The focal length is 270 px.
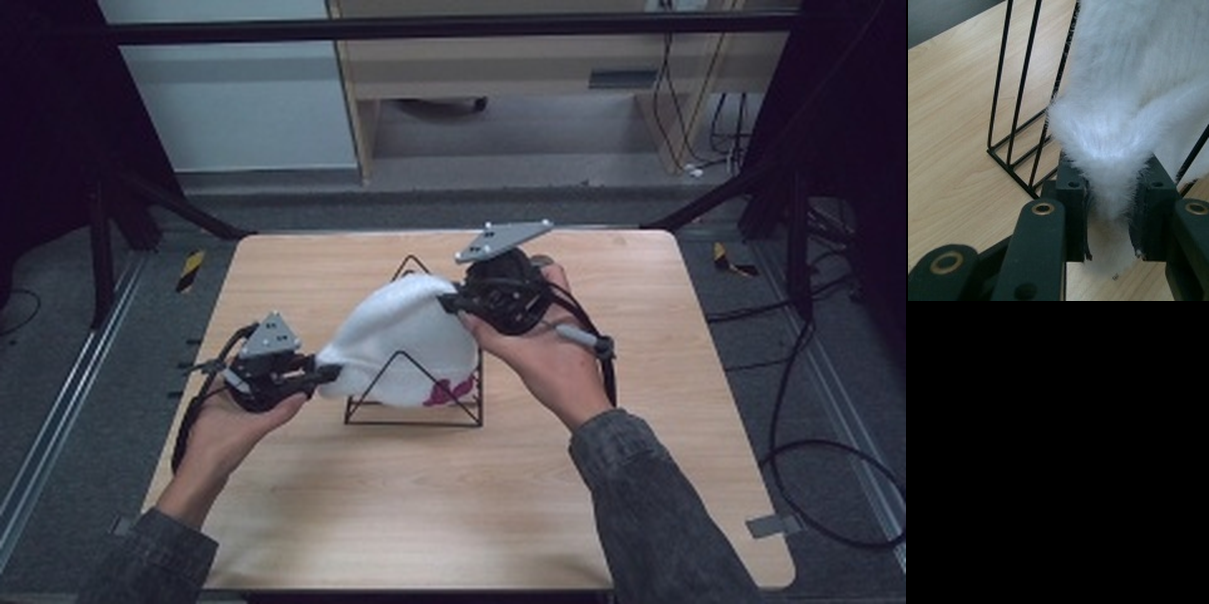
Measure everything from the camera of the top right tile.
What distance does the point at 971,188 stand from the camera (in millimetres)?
248

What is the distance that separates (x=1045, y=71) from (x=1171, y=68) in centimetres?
25.2

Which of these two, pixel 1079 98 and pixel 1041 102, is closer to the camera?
pixel 1079 98

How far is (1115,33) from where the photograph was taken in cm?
8.6

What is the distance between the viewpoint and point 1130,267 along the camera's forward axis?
19.5 centimetres

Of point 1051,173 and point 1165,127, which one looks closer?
point 1165,127

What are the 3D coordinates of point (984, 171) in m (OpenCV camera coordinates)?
(-0.067, 0.019, 0.257)

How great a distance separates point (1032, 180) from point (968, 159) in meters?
0.075

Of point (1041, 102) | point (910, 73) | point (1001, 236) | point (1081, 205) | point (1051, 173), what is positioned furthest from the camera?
point (910, 73)

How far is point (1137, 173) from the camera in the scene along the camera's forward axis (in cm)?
8.4

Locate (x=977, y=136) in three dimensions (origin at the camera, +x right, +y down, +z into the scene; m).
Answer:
(-0.082, -0.015, 0.282)

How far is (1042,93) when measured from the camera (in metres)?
0.310

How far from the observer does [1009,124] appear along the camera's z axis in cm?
28.8

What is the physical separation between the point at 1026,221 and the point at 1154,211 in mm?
35

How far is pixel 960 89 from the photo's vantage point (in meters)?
0.327

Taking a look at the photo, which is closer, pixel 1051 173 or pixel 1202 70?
pixel 1202 70

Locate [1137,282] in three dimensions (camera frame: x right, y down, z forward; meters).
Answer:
(0.056, 0.094, 0.189)

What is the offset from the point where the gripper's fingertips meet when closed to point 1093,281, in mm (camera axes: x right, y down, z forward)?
(8, 86, 80)

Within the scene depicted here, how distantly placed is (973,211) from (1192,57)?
0.665 feet

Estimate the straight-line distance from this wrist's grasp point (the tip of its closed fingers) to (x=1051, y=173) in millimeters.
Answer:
132

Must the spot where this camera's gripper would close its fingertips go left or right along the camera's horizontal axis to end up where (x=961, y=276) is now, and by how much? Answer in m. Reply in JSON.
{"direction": "left", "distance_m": 0.036}

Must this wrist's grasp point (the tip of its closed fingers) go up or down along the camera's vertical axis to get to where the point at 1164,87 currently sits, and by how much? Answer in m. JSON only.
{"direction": "up", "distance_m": 0.030}

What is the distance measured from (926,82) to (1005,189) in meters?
0.191

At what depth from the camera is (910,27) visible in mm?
1553

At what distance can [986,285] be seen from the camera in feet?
0.207

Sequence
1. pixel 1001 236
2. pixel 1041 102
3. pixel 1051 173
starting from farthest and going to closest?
pixel 1041 102 → pixel 1051 173 → pixel 1001 236

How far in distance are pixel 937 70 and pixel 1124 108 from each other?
32.5 cm
